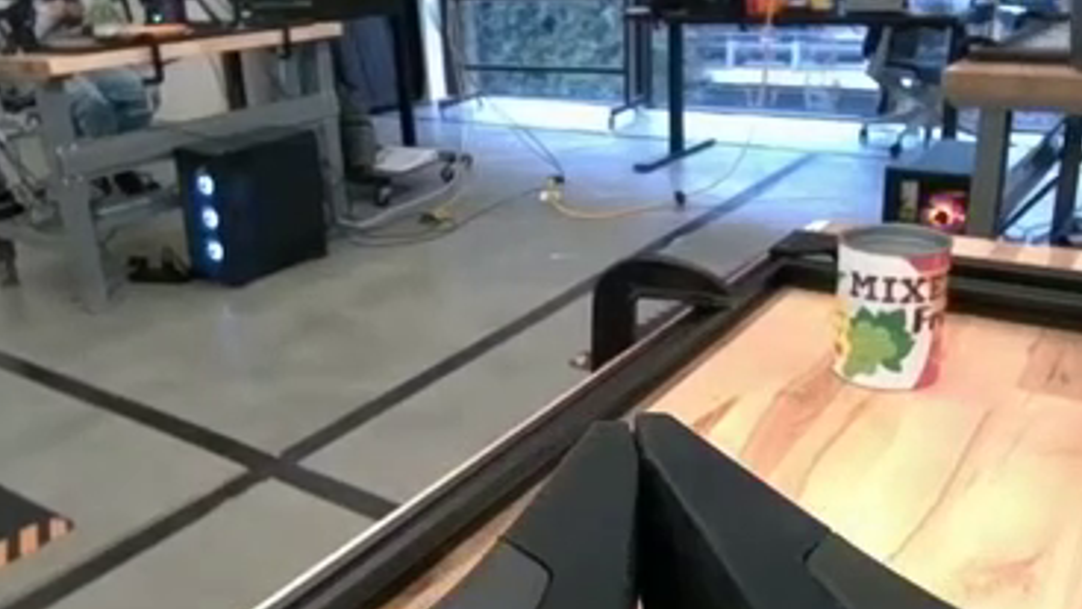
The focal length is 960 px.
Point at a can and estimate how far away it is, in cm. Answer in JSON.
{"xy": [892, 254], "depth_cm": 55.5}
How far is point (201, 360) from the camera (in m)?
2.864
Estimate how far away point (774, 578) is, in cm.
6.8
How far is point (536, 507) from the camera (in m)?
0.081
